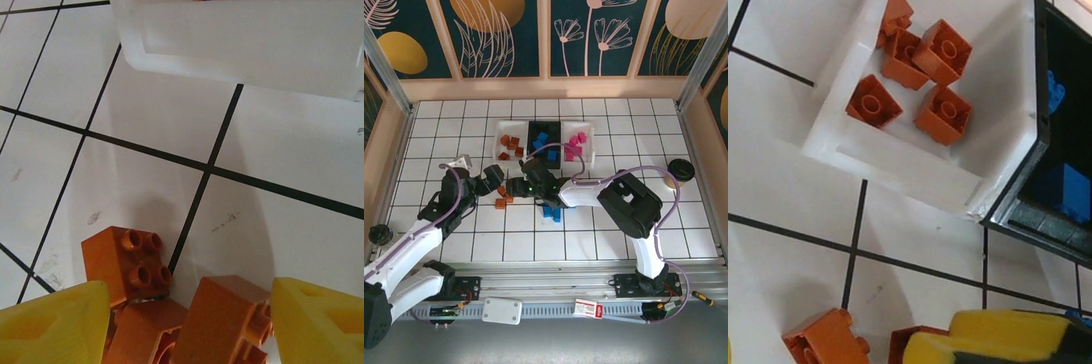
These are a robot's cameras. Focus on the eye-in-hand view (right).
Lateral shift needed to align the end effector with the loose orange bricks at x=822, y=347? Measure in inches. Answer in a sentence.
With respect to the gripper tips, the lateral displacement of the loose orange bricks at x=822, y=347 is 2.1 inches to the left.
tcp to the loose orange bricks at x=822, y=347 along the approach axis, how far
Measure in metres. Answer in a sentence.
The gripper's remaining advance to be level with the loose orange bricks at x=822, y=347 is 0.072 metres.
